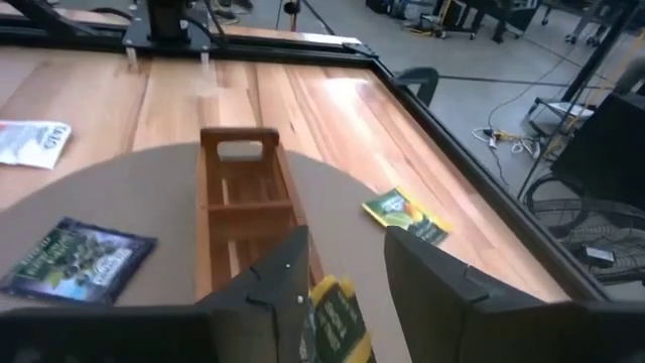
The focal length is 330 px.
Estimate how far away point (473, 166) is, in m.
0.411
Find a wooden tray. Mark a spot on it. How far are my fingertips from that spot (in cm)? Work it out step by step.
Where the fingertips would meet: pixel (352, 238), depth ≈ 10.9 cm
Wooden tray: pixel (249, 210), depth ≈ 24.8 cm
Forward = object depth − fingertip depth = 24.8 − 10.9 = 13.9 cm
Right of the fingertips ≈ -6.5 cm
Down from the fingertips ≈ 0.2 cm
Total distance = √(forward² + right² + down²) = √(13.9² + (-6.5)² + 0.2²) = 15.3 cm
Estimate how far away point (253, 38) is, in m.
0.593
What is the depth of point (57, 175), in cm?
29.6
